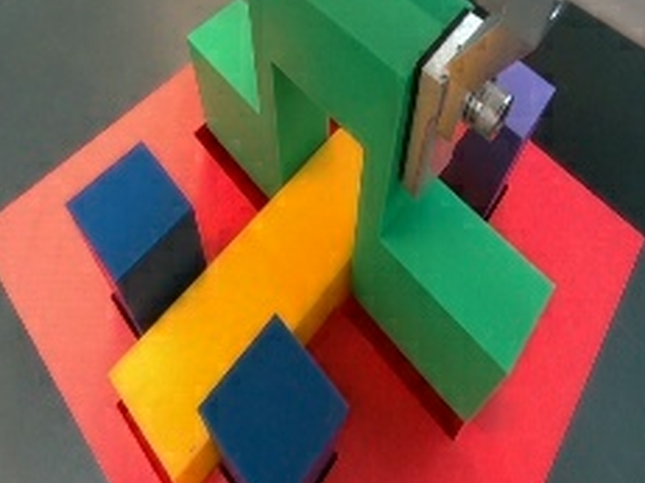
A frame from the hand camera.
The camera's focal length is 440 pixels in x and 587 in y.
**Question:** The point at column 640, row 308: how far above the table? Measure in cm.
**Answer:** 0.0

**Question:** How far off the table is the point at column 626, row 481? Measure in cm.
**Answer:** 0.0

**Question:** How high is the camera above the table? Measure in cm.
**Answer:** 23.3

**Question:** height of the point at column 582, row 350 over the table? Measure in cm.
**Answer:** 5.4

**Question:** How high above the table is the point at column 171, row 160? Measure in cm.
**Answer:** 5.3

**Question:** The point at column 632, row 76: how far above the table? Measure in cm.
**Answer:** 6.6

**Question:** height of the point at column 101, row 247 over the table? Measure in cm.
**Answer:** 10.8

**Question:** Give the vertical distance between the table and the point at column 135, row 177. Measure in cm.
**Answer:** 10.8

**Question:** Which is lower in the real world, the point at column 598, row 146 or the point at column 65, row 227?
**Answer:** point at column 598, row 146

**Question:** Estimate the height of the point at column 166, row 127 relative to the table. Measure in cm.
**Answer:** 5.2

